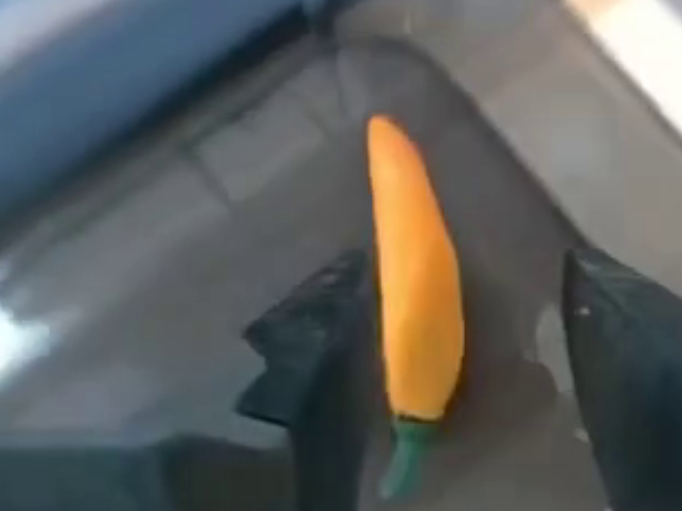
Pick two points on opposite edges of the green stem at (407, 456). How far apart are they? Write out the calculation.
Real size ≈ 1.4 cm
Opposite edges: (399, 496), (415, 419)
Size in pixels = √((415 - 399)² + (496 - 419)²) = 79 px
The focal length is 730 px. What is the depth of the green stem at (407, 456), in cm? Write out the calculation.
Depth = focal length × real size / size in pixels = 730 × 1.4 / 79 = 12.9 cm
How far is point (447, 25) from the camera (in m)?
0.155
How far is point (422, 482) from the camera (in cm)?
13.3
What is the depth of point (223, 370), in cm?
6.6
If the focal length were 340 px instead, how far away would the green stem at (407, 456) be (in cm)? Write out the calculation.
Depth = focal length × real size / size in pixels = 340 × 1.4 / 79 = 6.0 cm
